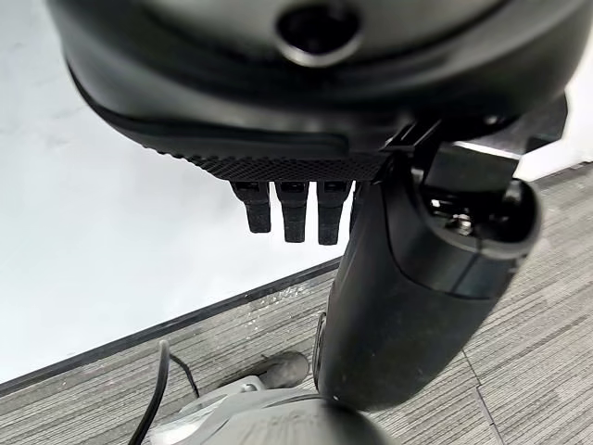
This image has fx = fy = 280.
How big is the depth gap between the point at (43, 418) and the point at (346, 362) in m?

0.403

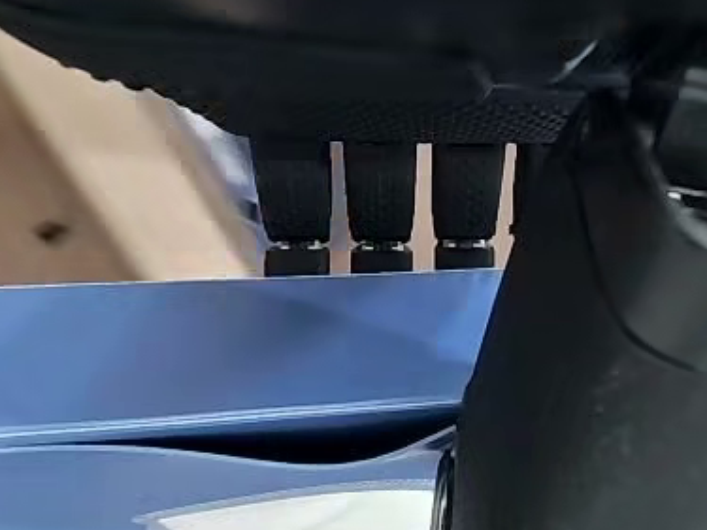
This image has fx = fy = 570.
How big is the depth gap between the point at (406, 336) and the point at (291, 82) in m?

0.049

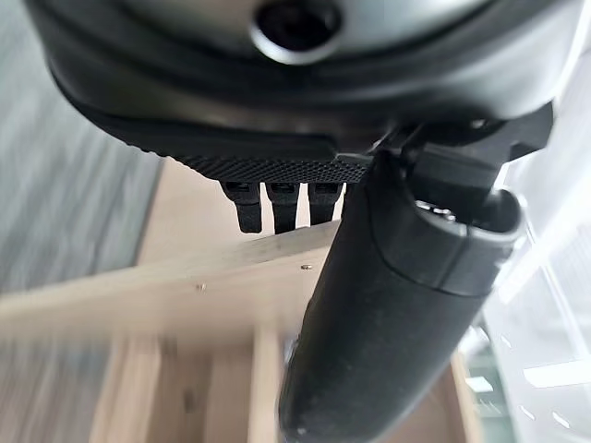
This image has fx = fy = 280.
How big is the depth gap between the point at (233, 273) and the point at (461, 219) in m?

0.100

